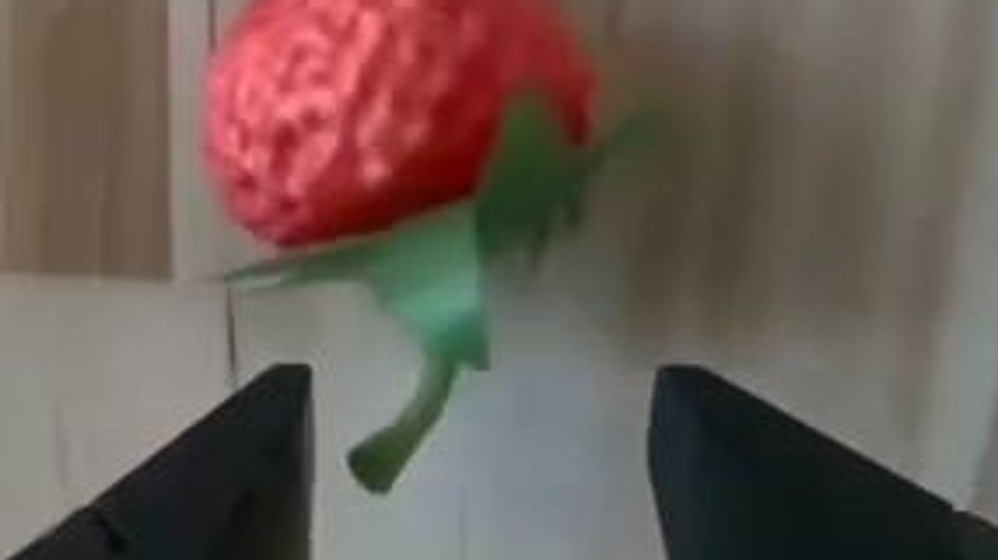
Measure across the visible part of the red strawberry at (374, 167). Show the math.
True span ~ 2.8 cm
Endpoints: (211, 58), (505, 254)
Span in pixels = sqrt((505 - 211)**2 + (254 - 58)**2) = 353 px
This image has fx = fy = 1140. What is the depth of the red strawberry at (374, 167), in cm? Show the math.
Depth = focal length * true span / span in pixels = 1140 * 2.8 / 353 = 9.0 cm
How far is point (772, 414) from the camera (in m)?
0.09
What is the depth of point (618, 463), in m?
0.13
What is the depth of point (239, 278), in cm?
10.9
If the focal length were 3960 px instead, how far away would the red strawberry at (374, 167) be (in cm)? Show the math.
Depth = focal length * true span / span in pixels = 3960 * 2.8 / 353 = 31.4 cm
